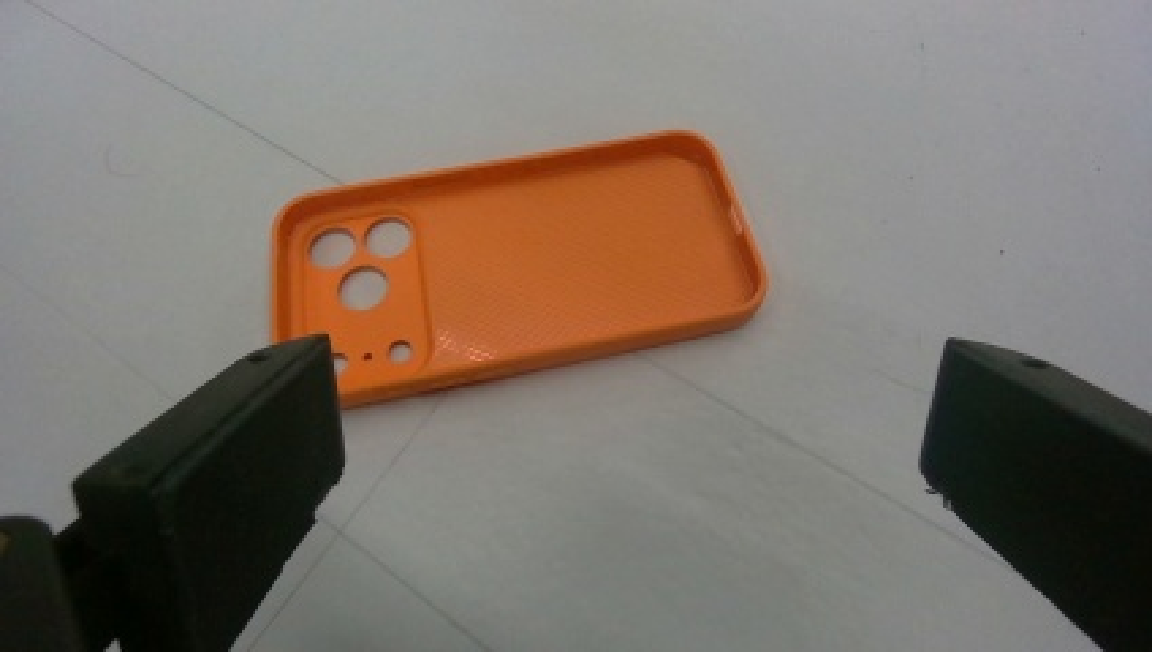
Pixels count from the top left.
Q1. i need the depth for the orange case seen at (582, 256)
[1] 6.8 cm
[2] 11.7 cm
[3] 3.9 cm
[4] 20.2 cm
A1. [4]

